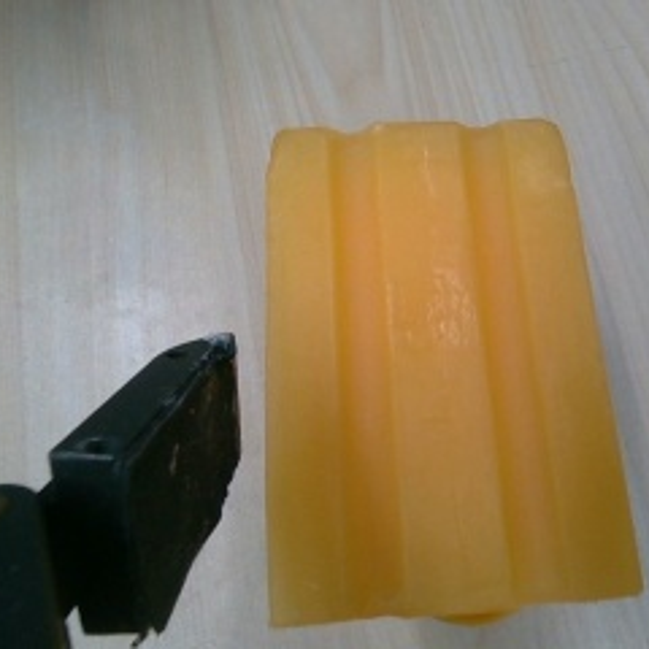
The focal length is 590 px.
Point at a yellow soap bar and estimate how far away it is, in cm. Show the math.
Position in the image: (444, 507)
Endpoints: (268, 376), (603, 366)
Span in pixels = √((603 − 268)² + (376 − 366)²) = 335 px
Real span ≈ 7.0 cm
Distance = focal length × real span ÷ span in pixels = 590 × 7.0 ÷ 335 = 12.3 cm
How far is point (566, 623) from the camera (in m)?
0.186
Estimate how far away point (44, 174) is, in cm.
23.4
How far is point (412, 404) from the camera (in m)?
0.120
